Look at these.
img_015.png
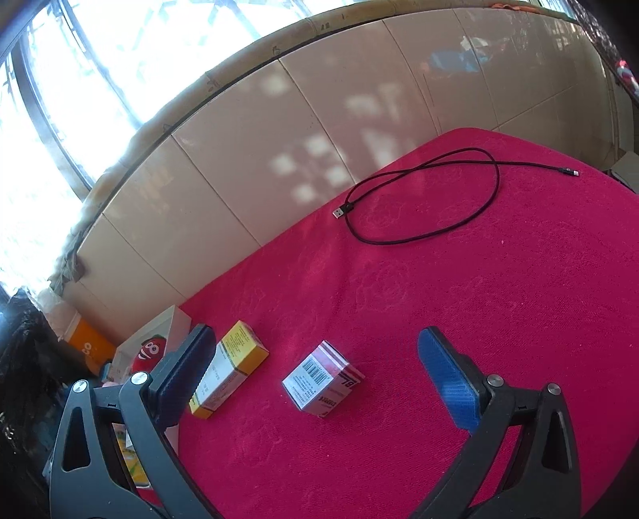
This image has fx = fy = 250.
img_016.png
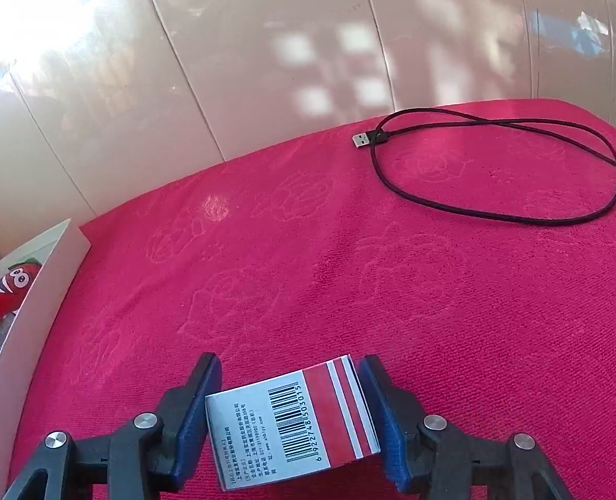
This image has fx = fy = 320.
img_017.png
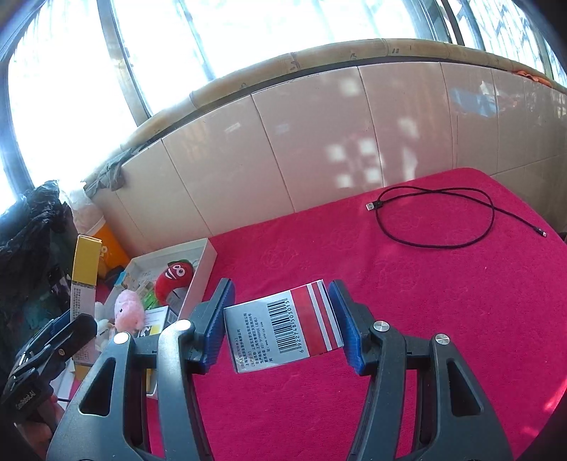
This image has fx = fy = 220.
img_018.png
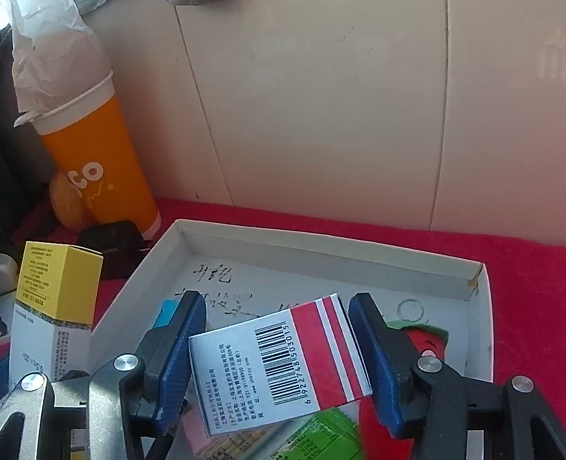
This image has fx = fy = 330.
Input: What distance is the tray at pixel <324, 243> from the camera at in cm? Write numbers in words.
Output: twenty-four centimetres
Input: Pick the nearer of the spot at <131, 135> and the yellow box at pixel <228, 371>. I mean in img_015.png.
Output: the yellow box at pixel <228, 371>
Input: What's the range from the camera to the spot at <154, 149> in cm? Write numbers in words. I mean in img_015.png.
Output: thirty centimetres
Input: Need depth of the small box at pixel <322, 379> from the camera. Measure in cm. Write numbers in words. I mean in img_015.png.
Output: sixteen centimetres
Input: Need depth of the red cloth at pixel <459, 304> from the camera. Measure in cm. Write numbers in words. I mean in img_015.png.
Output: seventeen centimetres
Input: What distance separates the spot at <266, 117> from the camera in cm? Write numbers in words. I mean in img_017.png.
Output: thirty-five centimetres
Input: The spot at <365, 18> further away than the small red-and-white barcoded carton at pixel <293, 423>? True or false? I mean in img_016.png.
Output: true
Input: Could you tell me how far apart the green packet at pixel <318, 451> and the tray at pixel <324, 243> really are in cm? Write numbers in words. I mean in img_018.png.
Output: fifteen centimetres
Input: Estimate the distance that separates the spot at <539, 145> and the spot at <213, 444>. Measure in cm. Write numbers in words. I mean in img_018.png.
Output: twenty-nine centimetres
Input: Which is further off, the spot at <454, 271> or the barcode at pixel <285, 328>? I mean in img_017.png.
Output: the spot at <454, 271>
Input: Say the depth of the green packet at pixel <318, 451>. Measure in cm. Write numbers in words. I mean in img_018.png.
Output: fourteen centimetres
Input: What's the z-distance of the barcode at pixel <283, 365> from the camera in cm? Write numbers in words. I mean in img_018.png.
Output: nine centimetres
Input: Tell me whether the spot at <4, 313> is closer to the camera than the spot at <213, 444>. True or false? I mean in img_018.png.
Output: false
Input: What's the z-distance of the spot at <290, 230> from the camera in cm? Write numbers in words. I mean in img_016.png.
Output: twenty-one centimetres
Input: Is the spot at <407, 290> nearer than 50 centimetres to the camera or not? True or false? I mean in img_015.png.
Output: true
